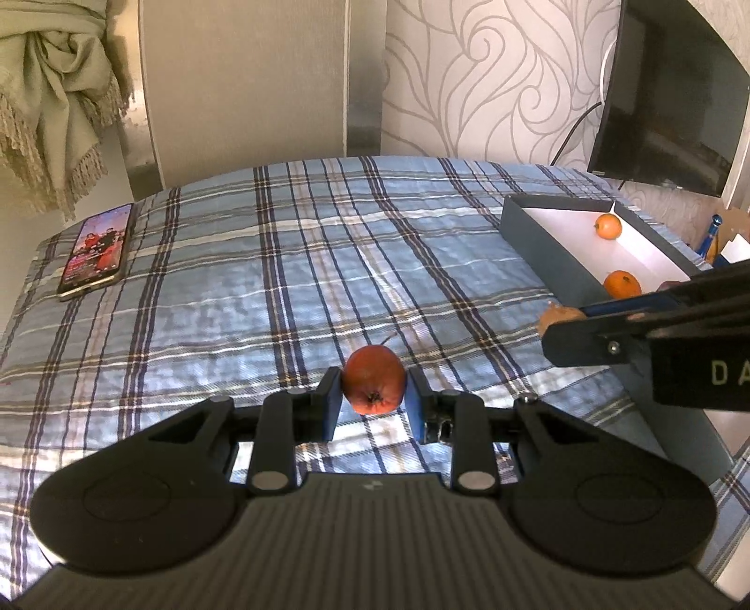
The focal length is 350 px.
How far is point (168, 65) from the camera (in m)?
0.335
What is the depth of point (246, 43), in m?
0.353
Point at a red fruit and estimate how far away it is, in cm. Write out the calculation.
Location: (373, 377)
Edge pixels: (373, 345), (373, 414)
Span in the image = 414 - 345 = 69 px
Physical span ≈ 3.0 cm
Depth = focal length × physical span / span in the image = 350 × 3.0 / 69 = 15.2 cm
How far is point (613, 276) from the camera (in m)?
0.235
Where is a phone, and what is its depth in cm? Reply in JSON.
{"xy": [94, 263], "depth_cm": 26.1}
